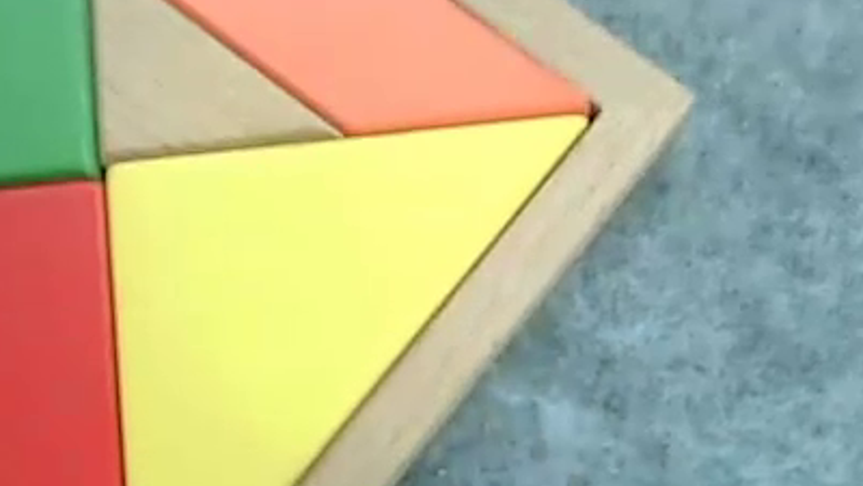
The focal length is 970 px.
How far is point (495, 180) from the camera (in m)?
0.14
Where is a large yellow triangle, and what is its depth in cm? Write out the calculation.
Pixel: (279, 271)
Edge pixels: (108, 179), (367, 391)
Size in the image = √((367 - 108)² + (391 - 179)²) = 335 px
Real size ≈ 4.7 cm
Distance = focal length · real size / size in the image = 970 · 4.7 / 335 = 13.6 cm
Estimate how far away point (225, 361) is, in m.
0.13
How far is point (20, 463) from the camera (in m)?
0.13
